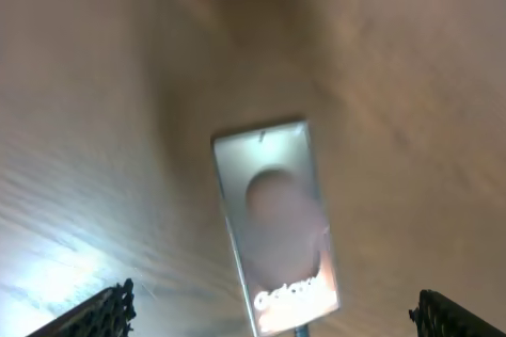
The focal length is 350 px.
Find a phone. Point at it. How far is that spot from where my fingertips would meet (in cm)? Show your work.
Where the fingertips would meet: pixel (277, 309), depth ≈ 9.5 cm
Phone: pixel (277, 222), depth ≈ 27.1 cm
Ahead = object depth - fingertip depth = 27.1 - 9.5 = 17.6 cm
Right of the fingertips ≈ -0.2 cm
Down from the fingertips ≈ -0.6 cm
Distance = √(ahead² + right² + down²) = √(17.6² + (-0.2)² + (-0.6)²) = 17.6 cm
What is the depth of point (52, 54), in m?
0.21
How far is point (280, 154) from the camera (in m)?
0.26
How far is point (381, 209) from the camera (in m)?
0.31
